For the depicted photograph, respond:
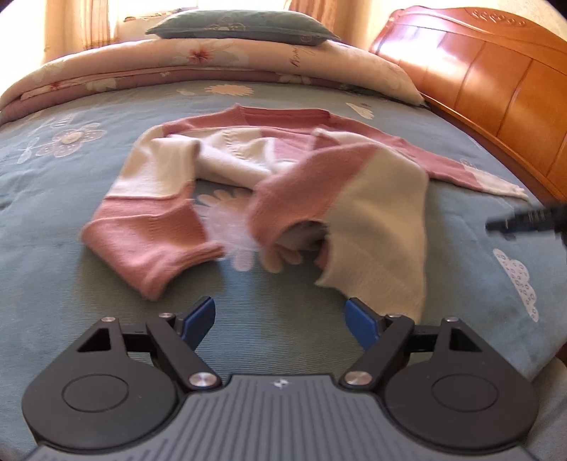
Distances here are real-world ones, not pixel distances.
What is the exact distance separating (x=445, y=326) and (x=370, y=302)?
0.390ft

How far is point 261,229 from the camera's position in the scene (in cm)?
21.8

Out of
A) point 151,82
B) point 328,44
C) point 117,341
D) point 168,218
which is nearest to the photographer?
point 117,341

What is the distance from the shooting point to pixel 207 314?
0.407ft

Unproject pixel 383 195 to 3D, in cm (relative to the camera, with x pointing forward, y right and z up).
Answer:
(21.6, 8.9, 3.9)

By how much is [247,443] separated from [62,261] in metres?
0.272

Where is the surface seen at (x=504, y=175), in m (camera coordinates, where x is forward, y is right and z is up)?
(0.553, 0.657, 0.190)

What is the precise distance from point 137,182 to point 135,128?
0.230m

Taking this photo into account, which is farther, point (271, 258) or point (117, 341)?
point (271, 258)

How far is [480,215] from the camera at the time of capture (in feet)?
1.206

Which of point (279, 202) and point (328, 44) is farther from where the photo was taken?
point (328, 44)

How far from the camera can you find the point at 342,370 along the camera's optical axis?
0.583 ft

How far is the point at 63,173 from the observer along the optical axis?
308 mm

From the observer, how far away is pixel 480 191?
436 millimetres

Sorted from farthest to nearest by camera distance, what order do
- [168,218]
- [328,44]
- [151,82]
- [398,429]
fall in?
1. [328,44]
2. [151,82]
3. [168,218]
4. [398,429]

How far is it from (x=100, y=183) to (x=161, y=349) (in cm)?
32.9

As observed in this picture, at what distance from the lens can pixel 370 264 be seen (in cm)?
20.0

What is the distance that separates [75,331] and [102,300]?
39 millimetres

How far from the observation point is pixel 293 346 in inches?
7.45

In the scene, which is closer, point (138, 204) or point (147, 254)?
point (147, 254)

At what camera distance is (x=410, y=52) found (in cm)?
103.6

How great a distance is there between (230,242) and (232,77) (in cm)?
78.5

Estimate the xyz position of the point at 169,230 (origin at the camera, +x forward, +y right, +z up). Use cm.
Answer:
(23.2, -10.4, 0.9)
